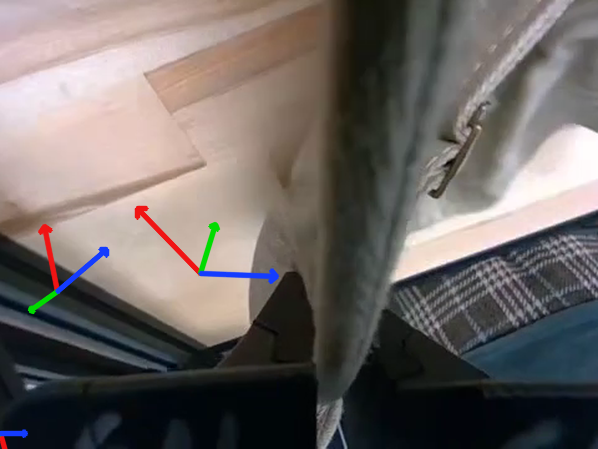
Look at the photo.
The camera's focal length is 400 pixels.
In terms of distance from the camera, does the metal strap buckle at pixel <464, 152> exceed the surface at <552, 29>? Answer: yes
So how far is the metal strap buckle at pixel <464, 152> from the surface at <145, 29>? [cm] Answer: 13.2 cm
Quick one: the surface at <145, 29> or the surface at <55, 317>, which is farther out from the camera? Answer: the surface at <55, 317>
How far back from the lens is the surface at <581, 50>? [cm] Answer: 14.4 cm
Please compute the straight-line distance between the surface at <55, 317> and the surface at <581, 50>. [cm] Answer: 24.6 cm
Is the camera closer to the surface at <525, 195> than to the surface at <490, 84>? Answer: no
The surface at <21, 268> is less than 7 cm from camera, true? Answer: no
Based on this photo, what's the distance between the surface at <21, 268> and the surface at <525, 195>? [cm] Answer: 26.0 cm
